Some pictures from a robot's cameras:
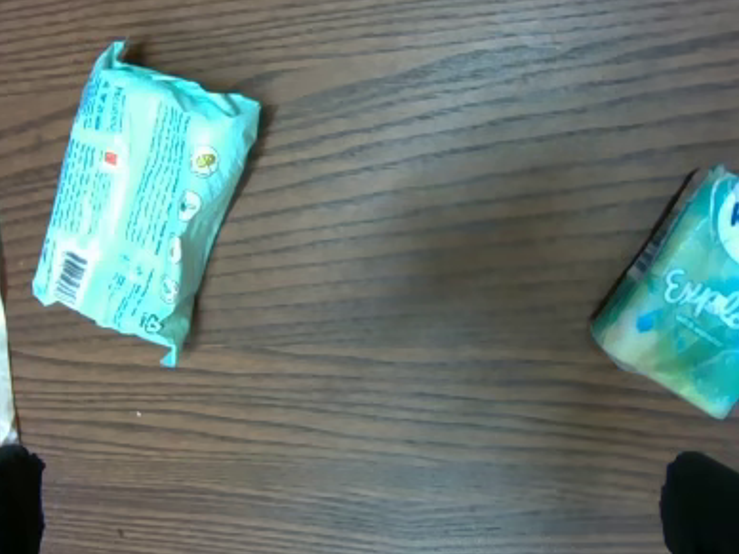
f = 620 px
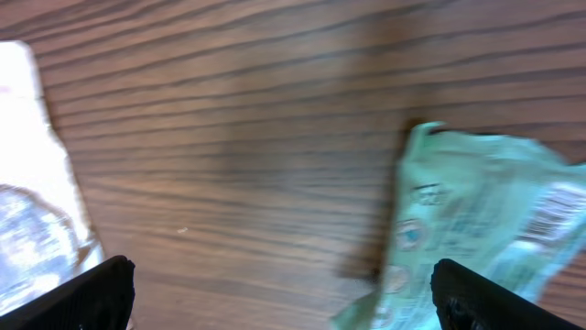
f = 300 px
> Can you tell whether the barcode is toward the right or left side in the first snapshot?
left
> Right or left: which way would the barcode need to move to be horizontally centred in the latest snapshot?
left
